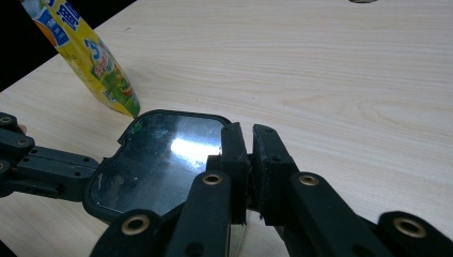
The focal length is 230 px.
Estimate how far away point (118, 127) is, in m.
0.291
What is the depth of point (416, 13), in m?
0.320
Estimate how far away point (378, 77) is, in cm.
25.5
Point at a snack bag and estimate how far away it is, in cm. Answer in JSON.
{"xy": [74, 40], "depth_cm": 22.2}
